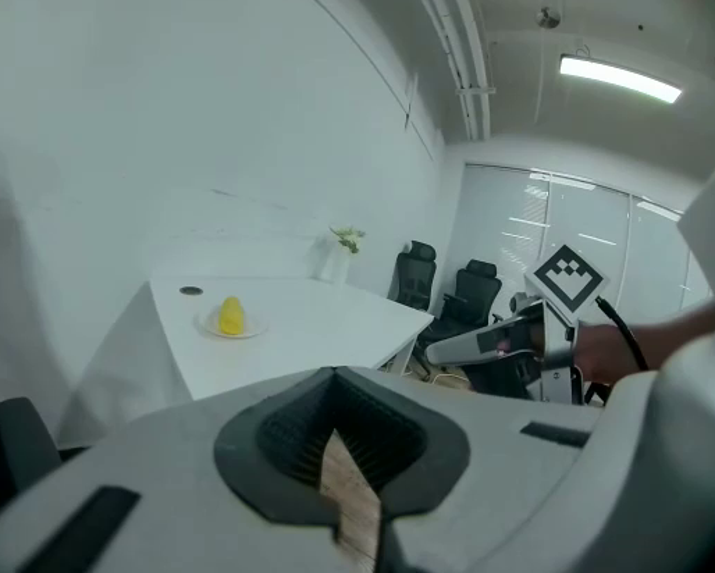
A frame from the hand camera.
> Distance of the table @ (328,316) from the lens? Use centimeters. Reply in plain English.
Relative to the camera, the table @ (328,316) sits at a depth of 63.7 cm.
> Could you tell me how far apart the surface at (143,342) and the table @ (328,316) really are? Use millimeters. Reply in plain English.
The distance of the surface at (143,342) from the table @ (328,316) is about 656 mm.
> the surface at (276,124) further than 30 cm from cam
yep
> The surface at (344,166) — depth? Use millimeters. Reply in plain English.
The surface at (344,166) appears at a camera distance of 1033 mm.
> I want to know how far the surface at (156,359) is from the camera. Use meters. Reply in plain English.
The camera is separated from the surface at (156,359) by 0.550 m.
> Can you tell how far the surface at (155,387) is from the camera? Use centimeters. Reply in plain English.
In this image, the depth of the surface at (155,387) is roughly 56.0 cm.
